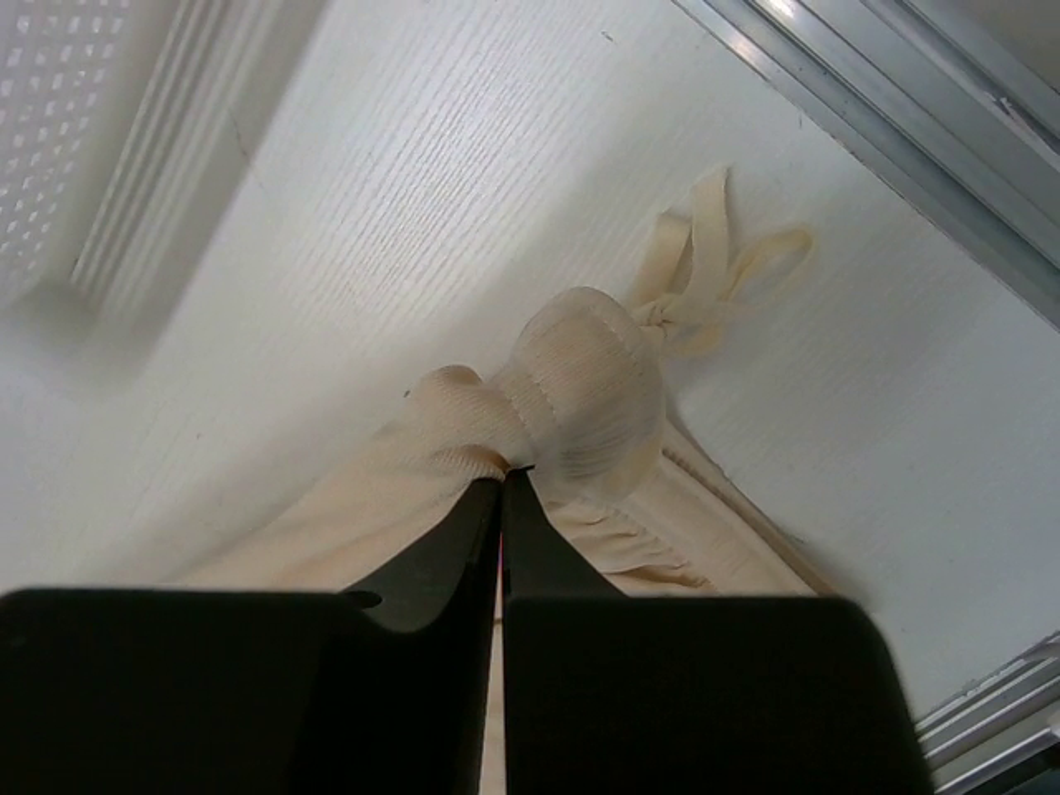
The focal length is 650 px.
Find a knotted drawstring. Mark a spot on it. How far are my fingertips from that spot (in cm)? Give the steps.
Where the fingertips would meet: pixel (502, 479), depth ≈ 14.9 cm
Knotted drawstring: pixel (683, 318), depth ≈ 26.9 cm
Ahead = object depth - fingertip depth = 26.9 - 14.9 = 12.0 cm
Right of the fingertips ≈ 7.0 cm
Down from the fingertips ≈ -5.3 cm
Straight-line distance = √(ahead² + right² + down²) = √(12.0² + 7.0² + (-5.3)²) = 14.9 cm
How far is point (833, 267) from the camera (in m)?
0.25
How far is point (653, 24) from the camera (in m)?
0.23
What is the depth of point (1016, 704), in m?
0.32
